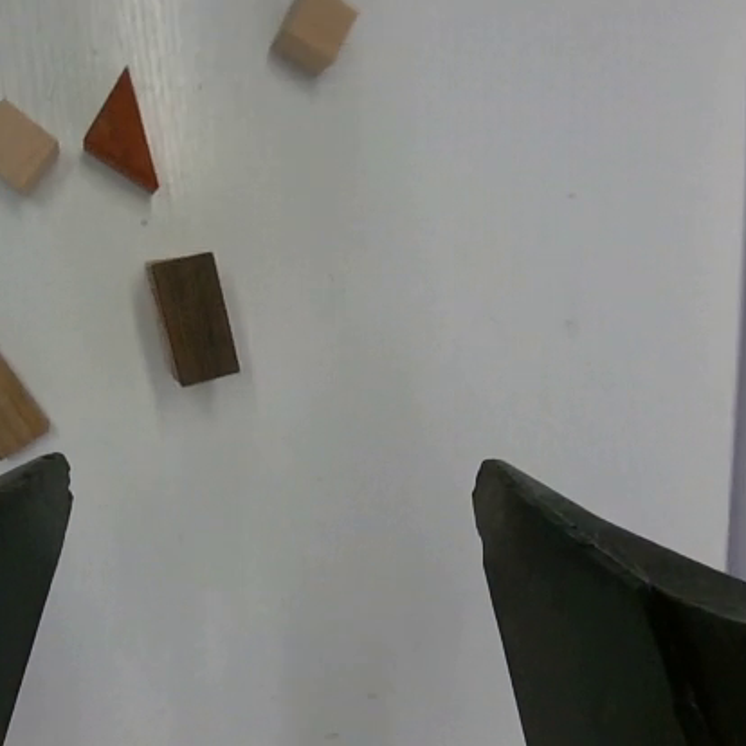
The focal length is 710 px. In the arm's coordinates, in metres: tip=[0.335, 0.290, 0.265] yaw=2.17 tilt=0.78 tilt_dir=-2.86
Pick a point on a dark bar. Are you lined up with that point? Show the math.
Dark bar: pixel (193, 318)
Spot straight below the gripper: (155, 354)
Offset right in the image ≈ 0.013 m
Offset up in the image ≈ 0.023 m
Image right, in the arm's axes = (cos(yaw), sin(yaw)) = (cos(2.17), sin(2.17)) = (-0.564, 0.826)
Image up, in the arm's axes = (-sin(yaw), cos(yaw)) = (-0.826, -0.564)
Move = offset right × image right + offset up × image up = 0.013 × (-0.564, 0.826) + 0.023 × (-0.826, -0.564) = (-0.026, -0.002) m
Target = tip + move = (0.335, 0.290) + (-0.026, -0.002) = (0.309, 0.288) m
Length of the move = √((-0.026)² + (-0.002)²) = 0.026 m
Lined up (within 0.02 m)? 0.026 ≥ 0.02, so no
